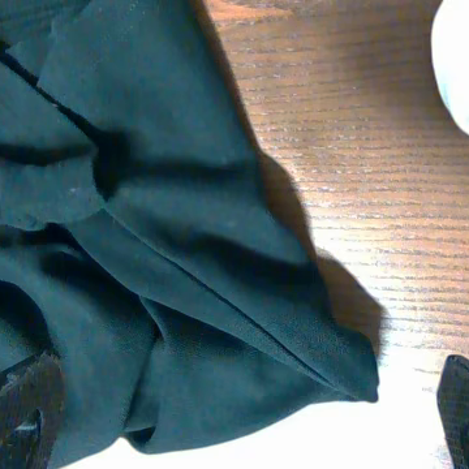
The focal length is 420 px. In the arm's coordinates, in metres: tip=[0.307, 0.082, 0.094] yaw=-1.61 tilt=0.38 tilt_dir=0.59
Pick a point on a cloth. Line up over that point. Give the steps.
Cloth: pixel (60, 228)
Spot straight below the gripper: (301, 288)
Offset right in the picture ≈ -0.125 m
Offset up in the picture ≈ 0.021 m
Picture right, in the arm's axes = (cos(yaw), sin(yaw)) = (cos(-1.61), sin(-1.61)) = (-0.039, -0.999)
Picture up, in the arm's axes = (-sin(yaw), cos(yaw)) = (0.999, -0.039)
Move = offset right × picture right + offset up × picture up = -0.125 × (-0.039, -0.999) + 0.021 × (0.999, -0.039) = (0.026, 0.124) m
Goal = tip + move = (0.307, 0.082) + (0.026, 0.124) = (0.333, 0.206) m
Distance to move = √(0.026² + 0.124²) = 0.127 m
Lined up already (within 0.02 m)? 0.127 ≥ 0.02, so no
